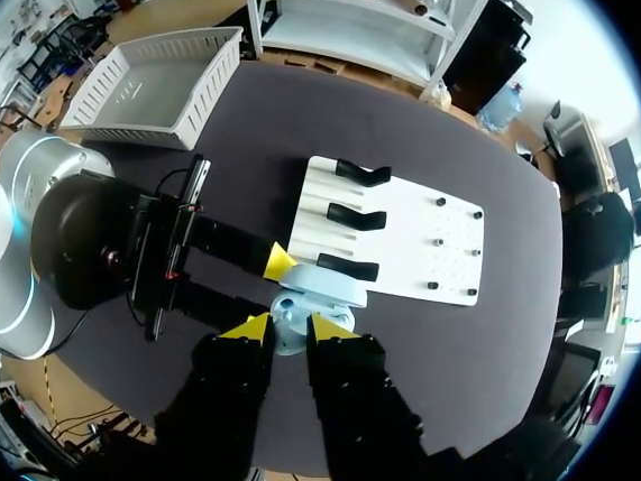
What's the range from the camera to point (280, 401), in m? 0.259 meters
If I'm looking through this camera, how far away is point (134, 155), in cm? 28.2 centimeters
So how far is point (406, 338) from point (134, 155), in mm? 503 millimeters
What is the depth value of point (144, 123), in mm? 294 millimeters
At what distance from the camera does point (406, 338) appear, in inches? 11.4 inches
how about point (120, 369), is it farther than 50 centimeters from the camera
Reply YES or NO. NO
